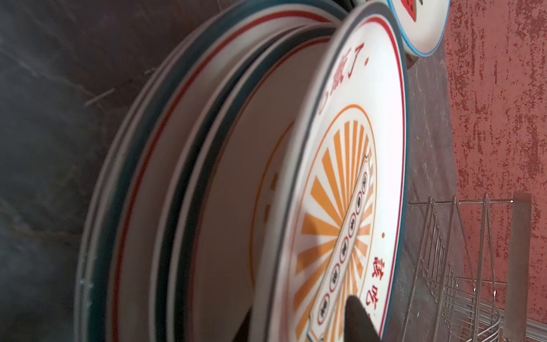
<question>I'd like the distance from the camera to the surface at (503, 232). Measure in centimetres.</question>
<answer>59.9</answer>
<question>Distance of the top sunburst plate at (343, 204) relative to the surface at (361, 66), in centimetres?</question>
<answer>5.7</answer>
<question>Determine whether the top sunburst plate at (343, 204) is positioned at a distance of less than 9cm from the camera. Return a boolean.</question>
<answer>false</answer>
